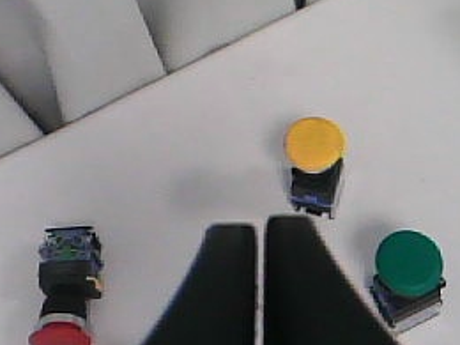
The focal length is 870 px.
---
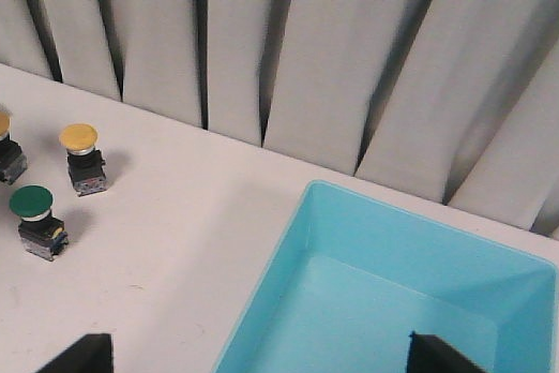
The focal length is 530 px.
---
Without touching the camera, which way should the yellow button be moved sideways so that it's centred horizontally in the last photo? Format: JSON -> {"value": "right"}
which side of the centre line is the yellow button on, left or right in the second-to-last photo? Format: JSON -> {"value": "right"}
